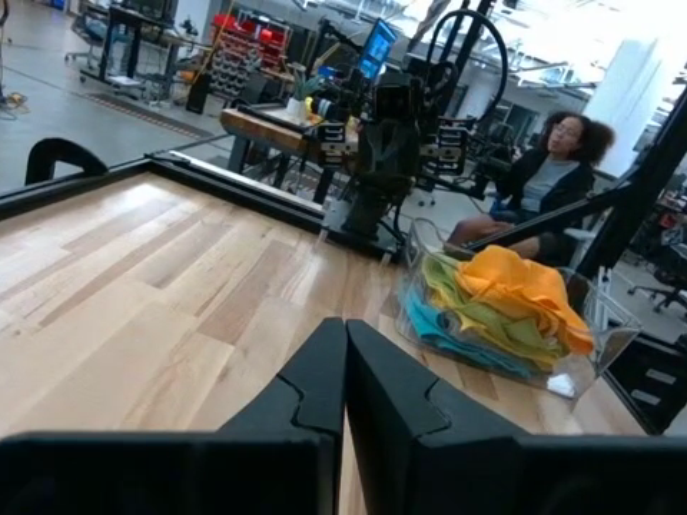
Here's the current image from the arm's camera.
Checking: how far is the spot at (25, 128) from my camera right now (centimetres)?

I'd estimate 324.0 centimetres.

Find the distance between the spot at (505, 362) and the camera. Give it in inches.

Looks like 20.3 inches.

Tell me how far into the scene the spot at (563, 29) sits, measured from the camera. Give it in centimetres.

It's roughly 442.8 centimetres from the lens.

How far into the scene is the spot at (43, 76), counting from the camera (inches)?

Somewhere near 180.6 inches.

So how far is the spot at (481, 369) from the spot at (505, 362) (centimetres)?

My estimate is 2.7 centimetres.

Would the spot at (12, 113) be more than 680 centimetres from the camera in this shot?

No

